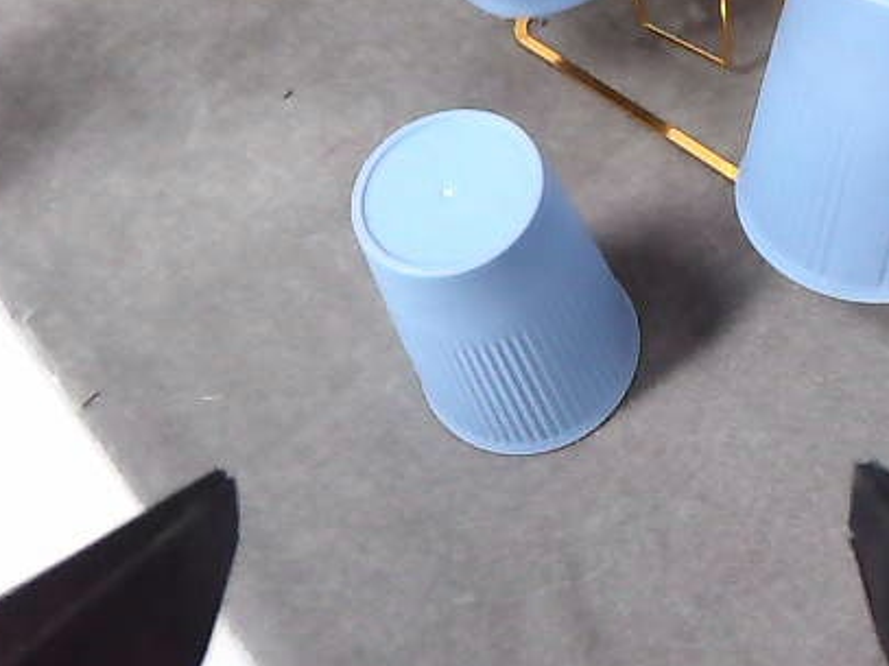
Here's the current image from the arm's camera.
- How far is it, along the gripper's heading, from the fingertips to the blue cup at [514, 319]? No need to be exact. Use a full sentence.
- Projected onto the approach axis, the distance from the fingertips to the blue cup at [514, 319] comes to 15 cm.
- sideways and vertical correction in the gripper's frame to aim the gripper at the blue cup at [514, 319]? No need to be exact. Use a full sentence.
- The alignment correction needed for the blue cup at [514, 319] in the end effector's frame is 1 cm left and 4 cm down.
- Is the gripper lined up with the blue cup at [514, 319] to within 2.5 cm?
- No.
